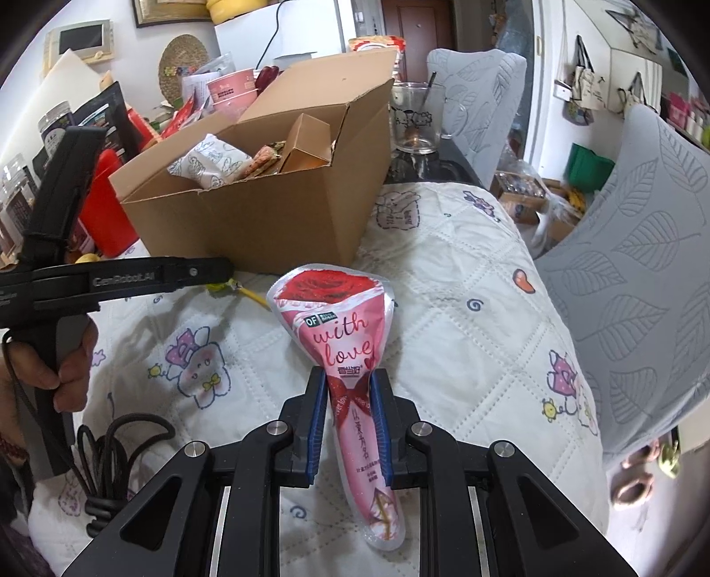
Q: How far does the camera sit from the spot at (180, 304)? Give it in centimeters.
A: Relative to the camera, the spot at (180, 304) sits at a depth of 20.5 centimeters.
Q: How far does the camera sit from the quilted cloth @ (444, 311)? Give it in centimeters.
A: Relative to the camera, the quilted cloth @ (444, 311) sits at a depth of 16.5 centimeters.
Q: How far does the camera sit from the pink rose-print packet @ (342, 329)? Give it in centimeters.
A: Relative to the camera, the pink rose-print packet @ (342, 329) sits at a depth of 12.9 centimeters.
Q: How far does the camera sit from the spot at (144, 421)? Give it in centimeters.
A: Relative to the camera, the spot at (144, 421) sits at a depth of 13.7 centimeters.
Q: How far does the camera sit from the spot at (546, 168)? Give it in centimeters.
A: Relative to the camera, the spot at (546, 168) sits at a depth of 136.9 centimeters.
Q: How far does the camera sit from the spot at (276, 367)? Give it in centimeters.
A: Relative to the camera, the spot at (276, 367) sits at a depth of 15.8 centimeters.
